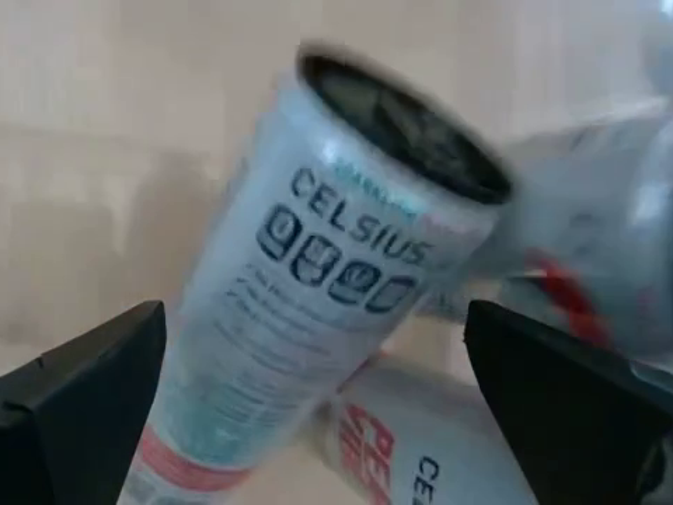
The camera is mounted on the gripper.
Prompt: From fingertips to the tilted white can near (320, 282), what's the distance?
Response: 19 mm from the fingertips.

